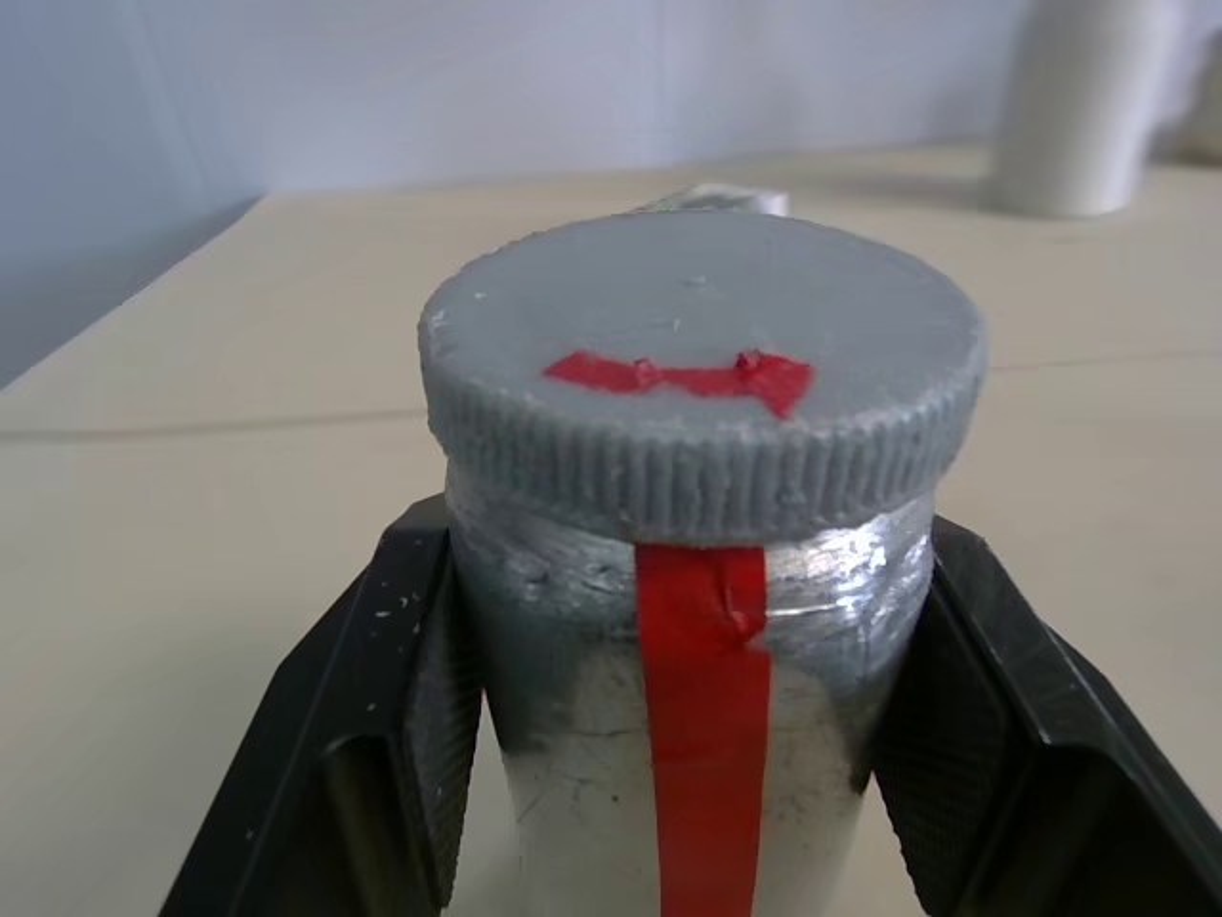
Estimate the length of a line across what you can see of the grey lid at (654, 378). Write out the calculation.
Real span ~ 4.4 cm
Opposite edges: (424, 378), (980, 378)
Apparent span = 980 - 424 = 556 px
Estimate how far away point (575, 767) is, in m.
0.07
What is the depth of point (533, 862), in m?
0.08
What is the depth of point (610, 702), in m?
0.06
